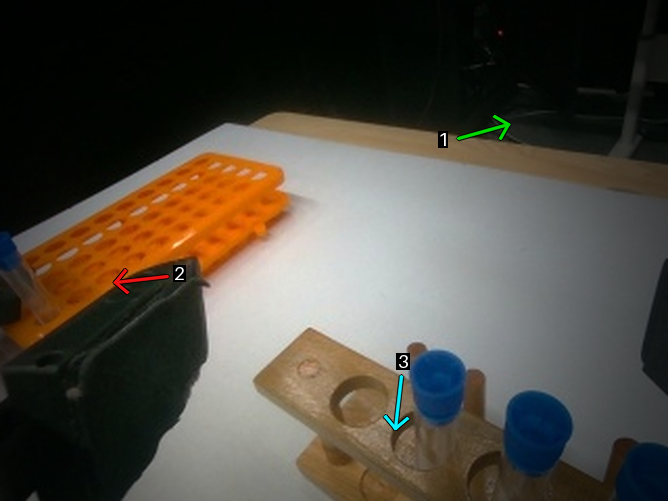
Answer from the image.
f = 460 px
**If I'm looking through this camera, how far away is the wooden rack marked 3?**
It's about 16.3 centimeters away.

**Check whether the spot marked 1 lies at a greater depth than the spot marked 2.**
yes

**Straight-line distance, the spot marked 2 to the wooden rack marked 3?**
It's about 26.0 centimeters.

